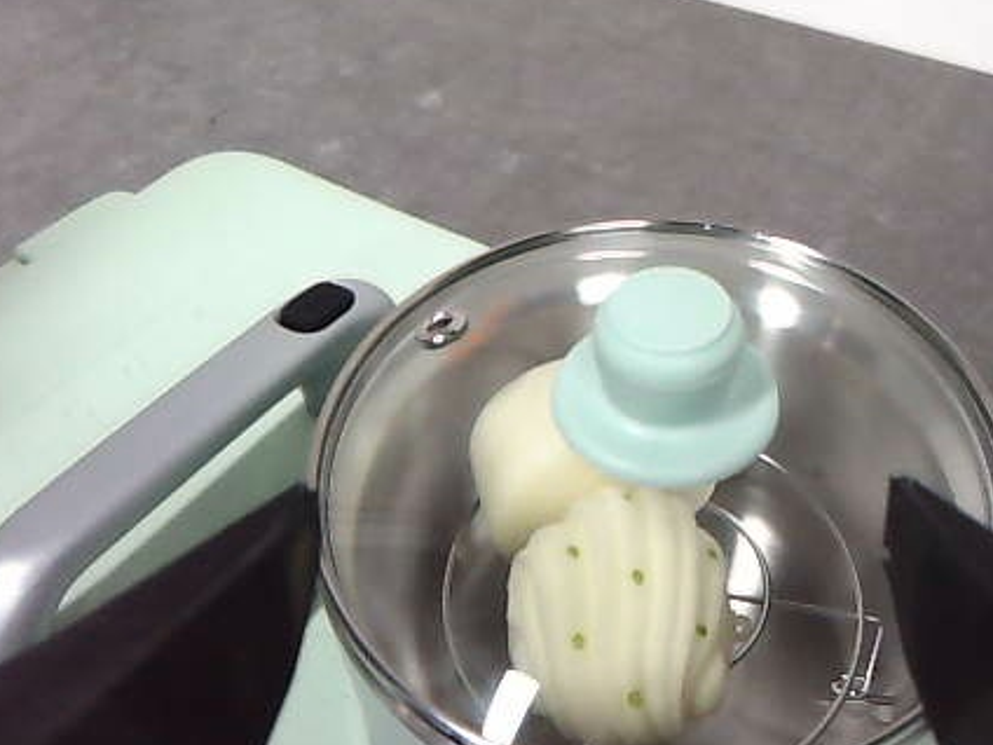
Were the photo reflected across its horizontal midline, where would the lid knob end up, right or left?
=> Right.
If pixel rows were numbered from the bottom of the photo upward, which of the pot handle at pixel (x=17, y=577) or the lid knob would sit on a higher-numbered row?
=> The lid knob.
When packing items in order from the camera's right side to its left side, would the gripper be packed after the pot handle?
=> No.
Suppose a toy car drives from the pot handle straight to the photo's right side. Does it have to cross the middle of the photo?
=> Yes.
